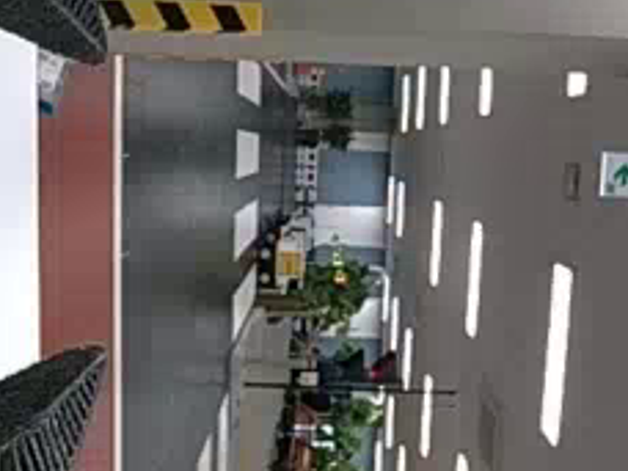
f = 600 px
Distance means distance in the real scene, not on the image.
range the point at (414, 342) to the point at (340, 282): 2128 mm
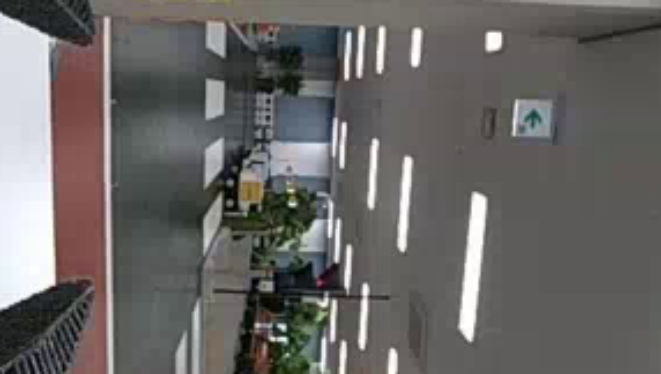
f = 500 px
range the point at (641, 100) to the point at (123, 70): 2934 mm
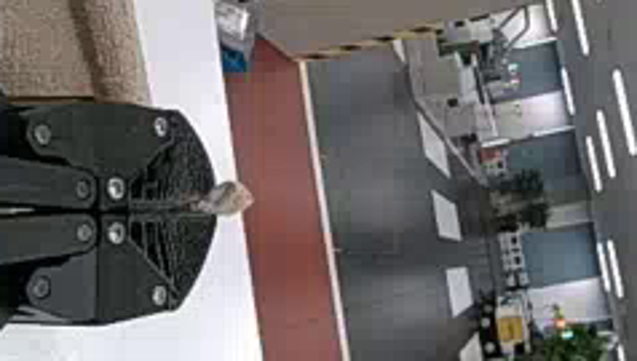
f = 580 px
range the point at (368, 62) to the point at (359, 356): 2645 mm
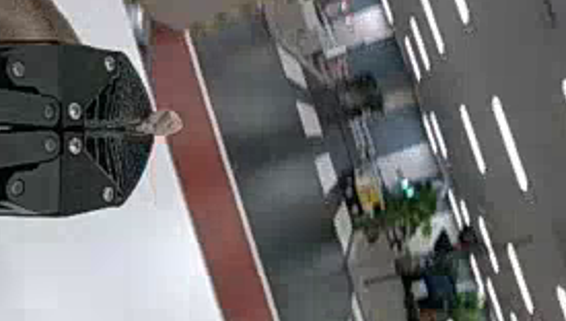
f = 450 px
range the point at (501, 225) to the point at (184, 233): 9127 mm
